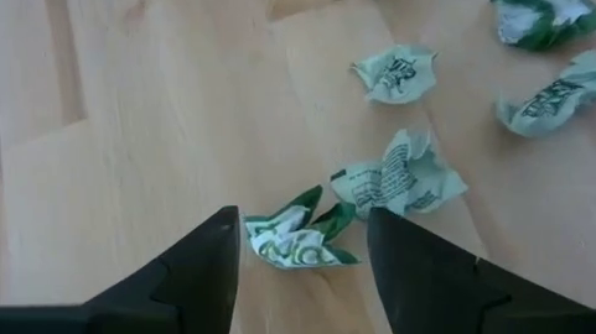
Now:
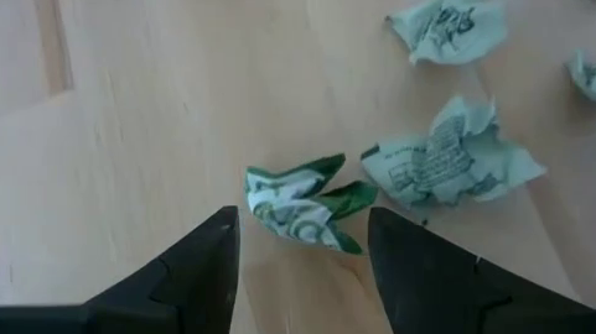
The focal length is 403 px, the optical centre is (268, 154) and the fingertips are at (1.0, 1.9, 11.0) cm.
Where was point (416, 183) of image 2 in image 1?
[374, 200]
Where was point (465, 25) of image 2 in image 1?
[410, 72]
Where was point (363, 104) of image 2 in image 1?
[332, 137]
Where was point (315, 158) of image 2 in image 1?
[298, 194]
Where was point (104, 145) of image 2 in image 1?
[112, 169]
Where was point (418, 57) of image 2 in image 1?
[370, 98]
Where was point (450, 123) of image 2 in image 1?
[397, 150]
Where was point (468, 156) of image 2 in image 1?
[412, 176]
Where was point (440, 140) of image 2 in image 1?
[390, 164]
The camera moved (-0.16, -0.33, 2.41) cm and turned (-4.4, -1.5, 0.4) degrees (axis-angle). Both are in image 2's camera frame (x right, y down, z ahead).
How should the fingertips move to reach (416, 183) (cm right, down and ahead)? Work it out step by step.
Same point in image 1: (374, 200)
Lens distortion: small
With the camera's turn undone = (374, 200) rotated by (4.4, 1.5, -0.4) degrees = (385, 168)
Parallax in x = 385 − 416 = -31 px
Pixels from centre = 385 − 268 = 117 px
Depth = (focal length × move right − pixels from centre × move ahead) ÷ parallax = (403 × (-0.16) − 117 × 2.41) ÷ (-31) = (-64.48 − 281.97) ÷ (-31) = -346.45 ÷ (-31) = 11.2 cm
Right of the camera = (x − centre x) × depth ÷ focal length = (416 − 268) × 11.2 ÷ 403 = 4.1 cm
Down from the camera = (y − centre y) × depth ÷ focal length = (183 − 154) × 11.2 ÷ 403 = 0.8 cm
From the fingertips = (right, down, depth) − fingertips = (4.1, 0.8, 11.2) − (1.0, 1.9, 11.0) = (3.1, -1.1, 0.2) cm
Is that point where the fingertips would close? maybe
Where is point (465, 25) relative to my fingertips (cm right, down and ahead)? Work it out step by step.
Same point in image 1: (410, 72)
Lens distortion: small
With the camera's turn undone = (410, 72) rotated by (4.4, 1.5, -0.4) degrees = (424, 37)
Parallax in x = 424 − 465 = -41 px
Pixels from centre = 424 − 268 = 156 px
Depth = (focal length × move right − pixels from centre × move ahead) ÷ parallax = (403 × (-0.16) − 156 × 2.41) ÷ (-41) = (-64.48 − 375.96) ÷ (-41) = -440.44 ÷ (-41) = 10.7 cm
Right of the camera = (x − centre x) × depth ÷ focal length = (465 − 268) × 10.7 ÷ 403 = 5.2 cm
Down from the camera = (y − centre y) × depth ÷ focal length = (25 − 154) × 10.7 ÷ 403 = -3.4 cm
From the fingertips = (right, down, depth) − fingertips = (5.2, -3.4, 10.7) − (1.0, 1.9, 11.0) = (4.2, -5.3, -0.3) cm
Is that point where the fingertips would close? no
